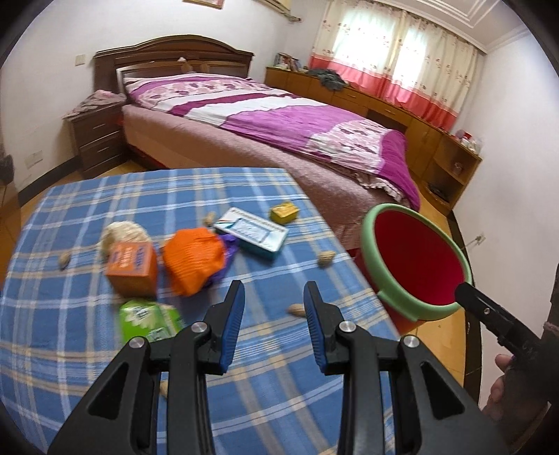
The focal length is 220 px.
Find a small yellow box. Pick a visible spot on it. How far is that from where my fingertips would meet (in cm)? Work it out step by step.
Where the fingertips would meet: at (276, 287), depth ~ 13.1 cm
Small yellow box: at (285, 212), depth ~ 33.1 cm
Forward = object depth - fingertip depth = 33.1 - 13.1 = 20.0 cm
Right of the fingertips ~ 1.3 cm
Down from the fingertips ~ -6.3 cm
Distance = sqrt(forward**2 + right**2 + down**2) = sqrt(20.0**2 + 1.3**2 + (-6.3)**2) = 21.0 cm
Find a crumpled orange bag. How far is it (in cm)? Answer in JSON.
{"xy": [194, 259], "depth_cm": 18.5}
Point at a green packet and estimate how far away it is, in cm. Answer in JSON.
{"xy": [147, 320], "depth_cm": 15.5}
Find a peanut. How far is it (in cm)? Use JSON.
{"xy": [298, 310], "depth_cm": 22.2}
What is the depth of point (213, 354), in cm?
6.7
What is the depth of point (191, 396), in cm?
4.4
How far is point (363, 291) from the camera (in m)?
0.27
